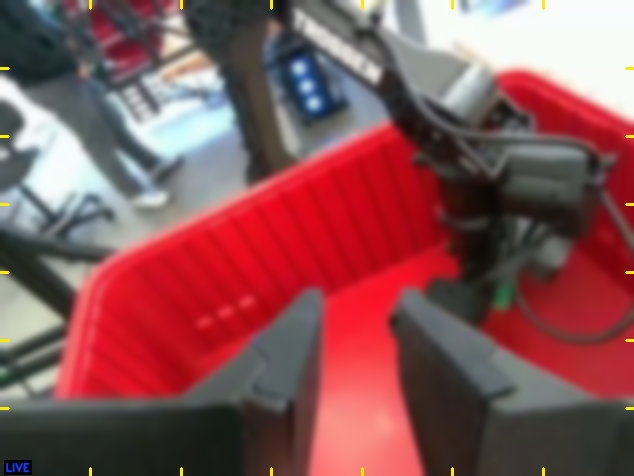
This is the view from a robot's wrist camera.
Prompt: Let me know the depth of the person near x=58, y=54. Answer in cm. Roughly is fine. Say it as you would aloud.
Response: Two hundred eleven centimetres.

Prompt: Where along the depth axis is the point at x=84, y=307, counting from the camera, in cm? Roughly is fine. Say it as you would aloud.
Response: Forty centimetres.

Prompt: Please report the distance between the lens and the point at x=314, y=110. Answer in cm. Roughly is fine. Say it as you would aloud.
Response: Two hundred seventy-six centimetres.

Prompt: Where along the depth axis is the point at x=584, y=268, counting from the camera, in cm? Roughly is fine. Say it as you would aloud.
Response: Fifty-one centimetres.

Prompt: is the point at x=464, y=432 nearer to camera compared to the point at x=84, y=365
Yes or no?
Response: Yes.

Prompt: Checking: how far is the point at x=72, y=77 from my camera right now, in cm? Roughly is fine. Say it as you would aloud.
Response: Two hundred twenty-three centimetres.

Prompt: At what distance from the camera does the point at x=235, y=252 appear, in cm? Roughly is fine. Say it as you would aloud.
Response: Forty-nine centimetres.

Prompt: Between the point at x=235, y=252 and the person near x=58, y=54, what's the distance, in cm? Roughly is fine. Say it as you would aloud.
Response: Two hundred nineteen centimetres.

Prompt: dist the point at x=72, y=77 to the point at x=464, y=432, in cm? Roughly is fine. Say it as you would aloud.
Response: Two hundred sixty-five centimetres.

